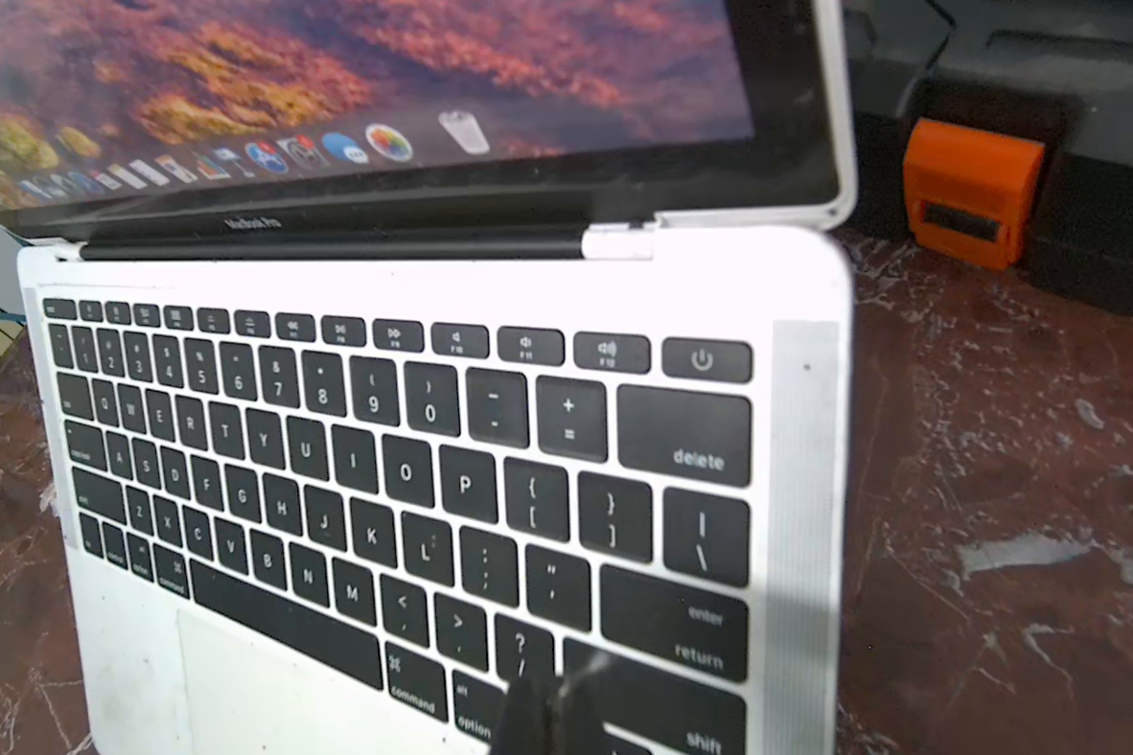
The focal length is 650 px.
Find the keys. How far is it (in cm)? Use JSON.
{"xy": [697, 730], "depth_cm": 13.2}
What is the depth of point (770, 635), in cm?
12.0
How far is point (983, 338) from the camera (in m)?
0.234
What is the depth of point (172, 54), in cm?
12.7
